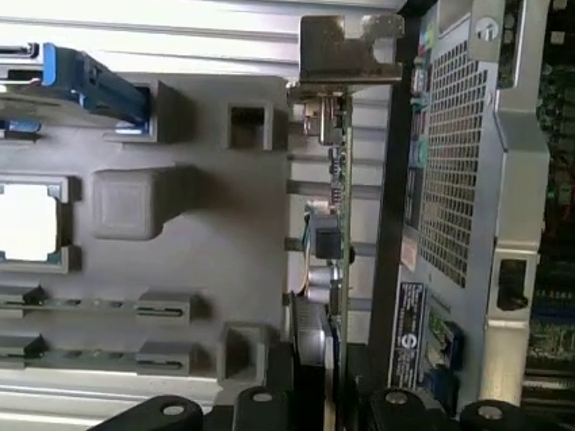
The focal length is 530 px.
Compute the depth of the spot at pixel <31, 114> in camera coordinates. -> 0.289 m
Estimate the camera's range to the spot at pixel <221, 35>. -> 0.358 m
Distance of the spot at pixel <559, 233> from the lens? -> 0.348 m
Find out if the spot at pixel <158, 83> is farther than 0.4 m from the camera -> nope
